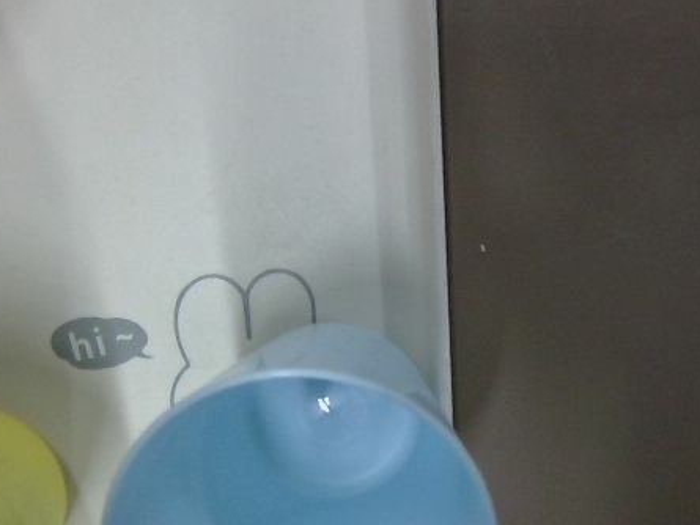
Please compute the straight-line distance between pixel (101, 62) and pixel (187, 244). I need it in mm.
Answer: 53
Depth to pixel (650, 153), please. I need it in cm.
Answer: 20.0
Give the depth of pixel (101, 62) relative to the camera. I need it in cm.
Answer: 20.3
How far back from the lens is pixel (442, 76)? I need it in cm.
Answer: 20.1
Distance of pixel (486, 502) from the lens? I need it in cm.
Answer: 15.5
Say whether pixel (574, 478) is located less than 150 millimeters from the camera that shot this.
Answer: No
